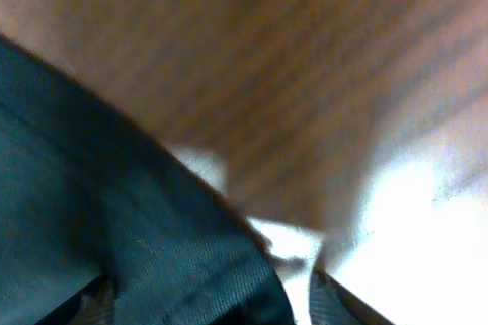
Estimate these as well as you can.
How far would my fingertips travel in a straight line to get to the dark fabric @ (x=43, y=200)? Give it in millimeters. Roughly is fine. Just the number.
Answer:
54
